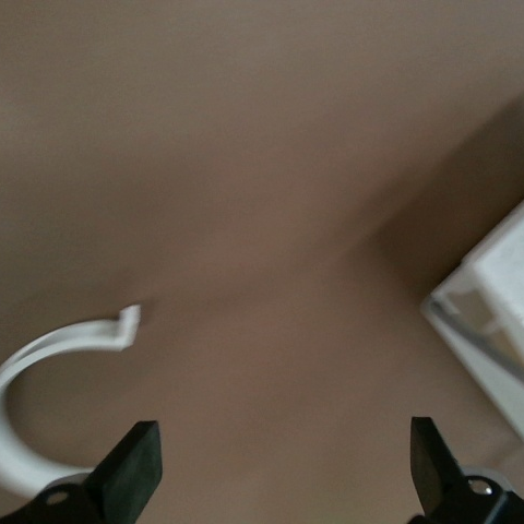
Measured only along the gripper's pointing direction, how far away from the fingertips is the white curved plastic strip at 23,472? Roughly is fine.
180 mm
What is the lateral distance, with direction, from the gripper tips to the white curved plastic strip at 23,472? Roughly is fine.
left: 237 mm
